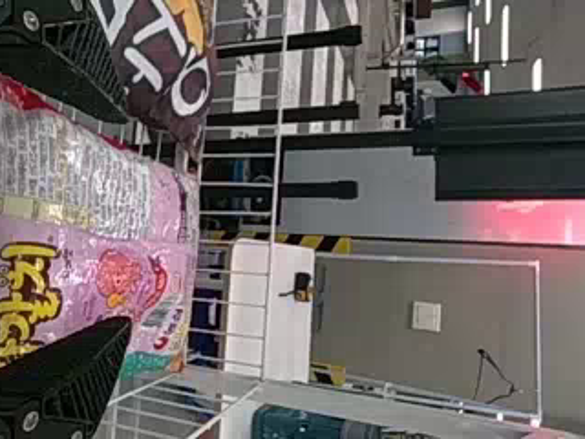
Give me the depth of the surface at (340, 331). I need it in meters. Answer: ~1.931 meters.
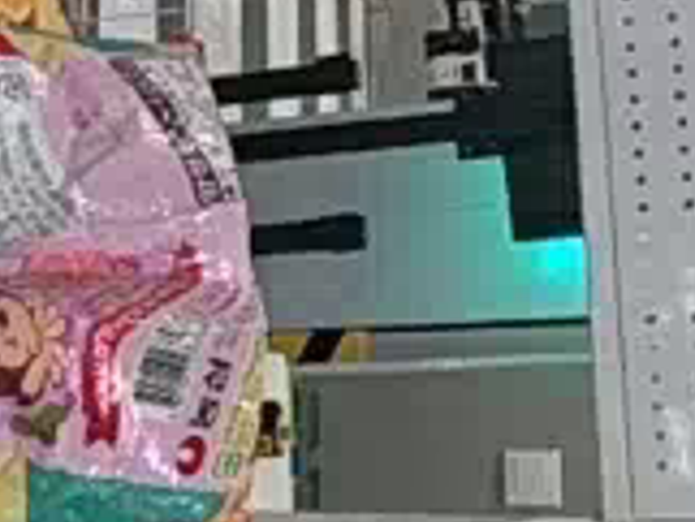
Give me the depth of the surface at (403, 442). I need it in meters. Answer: ~2.177 meters.
